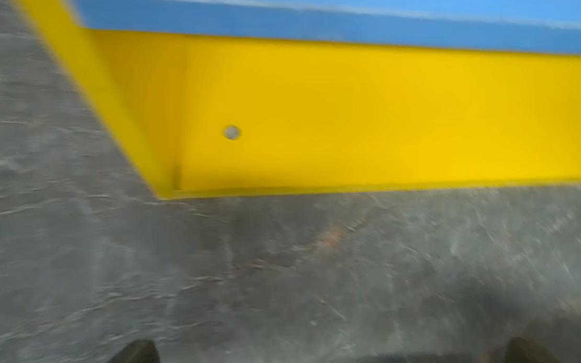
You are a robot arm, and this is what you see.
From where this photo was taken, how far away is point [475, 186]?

Around 24.3cm

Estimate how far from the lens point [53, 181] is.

Around 22.4cm

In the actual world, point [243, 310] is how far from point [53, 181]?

Around 13.3cm

